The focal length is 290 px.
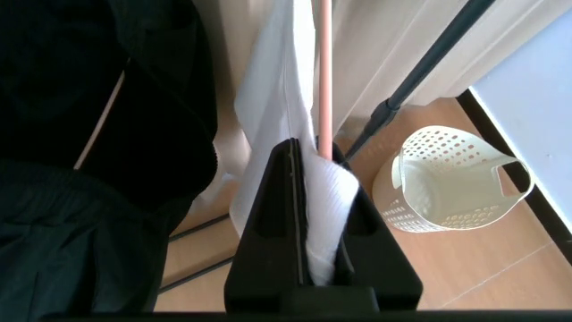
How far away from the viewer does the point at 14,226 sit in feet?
0.52

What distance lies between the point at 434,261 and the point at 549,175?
59.7cm

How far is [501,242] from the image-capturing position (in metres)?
1.25

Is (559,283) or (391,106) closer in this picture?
(391,106)

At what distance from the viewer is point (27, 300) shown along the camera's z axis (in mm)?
180

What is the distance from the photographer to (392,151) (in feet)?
4.47

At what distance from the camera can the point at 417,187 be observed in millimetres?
1269

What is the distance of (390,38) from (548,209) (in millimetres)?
1185

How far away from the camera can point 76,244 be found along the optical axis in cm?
20.1

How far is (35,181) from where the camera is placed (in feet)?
0.52

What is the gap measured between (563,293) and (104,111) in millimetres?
1721

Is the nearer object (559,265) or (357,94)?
(357,94)

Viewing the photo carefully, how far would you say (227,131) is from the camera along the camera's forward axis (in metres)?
0.74

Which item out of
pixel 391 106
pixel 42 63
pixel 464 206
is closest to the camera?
pixel 42 63

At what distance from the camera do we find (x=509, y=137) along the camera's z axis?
1306 millimetres

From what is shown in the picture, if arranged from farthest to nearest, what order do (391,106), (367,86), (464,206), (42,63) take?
1. (464,206)
2. (367,86)
3. (391,106)
4. (42,63)

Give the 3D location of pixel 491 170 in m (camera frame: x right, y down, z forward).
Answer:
(0.758, 0.032, 1.044)

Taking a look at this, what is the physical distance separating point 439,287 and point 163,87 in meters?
1.31

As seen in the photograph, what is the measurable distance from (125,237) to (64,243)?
4.7 centimetres

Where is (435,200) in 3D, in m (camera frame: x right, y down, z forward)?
(0.657, 0.168, 1.238)

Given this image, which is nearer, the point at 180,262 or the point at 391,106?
the point at 391,106

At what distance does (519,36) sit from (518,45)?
0.10 metres

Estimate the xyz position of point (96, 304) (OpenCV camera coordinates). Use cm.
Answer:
(-14.3, 11.0, 22.2)
